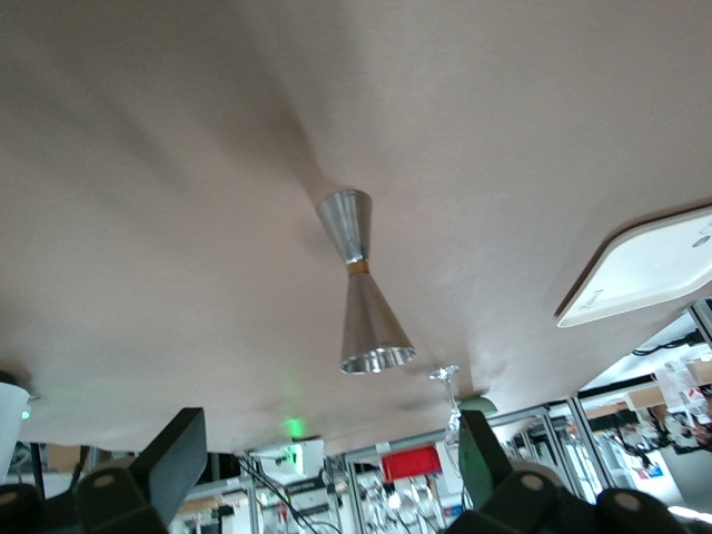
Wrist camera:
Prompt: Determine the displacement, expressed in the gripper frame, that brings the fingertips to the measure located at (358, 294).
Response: 1.0cm to the right; 3.9cm up; 10.9cm forward

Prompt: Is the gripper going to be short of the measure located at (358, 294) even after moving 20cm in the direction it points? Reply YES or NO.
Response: NO

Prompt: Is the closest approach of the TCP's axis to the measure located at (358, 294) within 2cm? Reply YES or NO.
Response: NO

